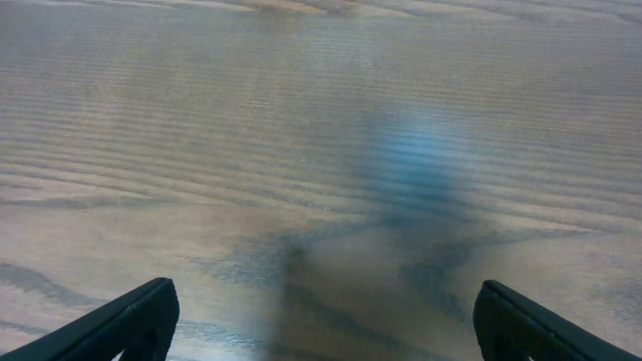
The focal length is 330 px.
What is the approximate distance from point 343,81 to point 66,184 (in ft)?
0.665

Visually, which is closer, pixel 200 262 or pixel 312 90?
pixel 200 262

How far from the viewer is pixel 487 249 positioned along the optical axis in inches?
7.38

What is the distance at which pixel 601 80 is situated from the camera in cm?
23.6

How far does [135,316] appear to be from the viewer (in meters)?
0.076

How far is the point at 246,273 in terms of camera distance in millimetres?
186

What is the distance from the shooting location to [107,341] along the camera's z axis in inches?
2.62

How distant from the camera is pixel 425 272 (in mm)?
183

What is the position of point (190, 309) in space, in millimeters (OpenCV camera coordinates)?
(-73, 71, 178)

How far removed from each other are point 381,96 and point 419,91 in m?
0.028

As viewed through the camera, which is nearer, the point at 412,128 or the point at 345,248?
the point at 345,248

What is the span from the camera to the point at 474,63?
0.247m

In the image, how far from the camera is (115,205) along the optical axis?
20.7 centimetres

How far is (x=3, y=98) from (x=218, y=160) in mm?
183

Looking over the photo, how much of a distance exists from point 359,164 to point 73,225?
0.184 m

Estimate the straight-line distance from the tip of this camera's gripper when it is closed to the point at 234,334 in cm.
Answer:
10.2

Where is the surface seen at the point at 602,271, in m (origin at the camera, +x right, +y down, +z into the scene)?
(0.156, 0.050, 0.180)

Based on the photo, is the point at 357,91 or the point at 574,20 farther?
the point at 574,20

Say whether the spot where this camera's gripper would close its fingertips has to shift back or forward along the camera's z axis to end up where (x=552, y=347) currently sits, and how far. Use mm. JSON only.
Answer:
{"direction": "back", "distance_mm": 31}

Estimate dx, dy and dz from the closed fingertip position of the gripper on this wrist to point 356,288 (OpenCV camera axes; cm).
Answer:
(1.9, 2.6, 8.5)

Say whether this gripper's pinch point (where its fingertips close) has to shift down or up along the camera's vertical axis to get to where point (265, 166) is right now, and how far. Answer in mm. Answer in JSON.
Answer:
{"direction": "up", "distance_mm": 43}

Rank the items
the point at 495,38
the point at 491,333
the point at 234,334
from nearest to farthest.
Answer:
the point at 491,333 < the point at 234,334 < the point at 495,38

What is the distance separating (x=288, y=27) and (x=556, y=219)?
0.239 m

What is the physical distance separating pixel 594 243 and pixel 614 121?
3.70 inches

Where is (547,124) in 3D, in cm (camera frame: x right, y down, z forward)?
(15.3, -3.9, 22.1)

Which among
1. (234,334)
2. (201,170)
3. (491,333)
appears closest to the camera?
(491,333)

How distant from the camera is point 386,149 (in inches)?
8.56
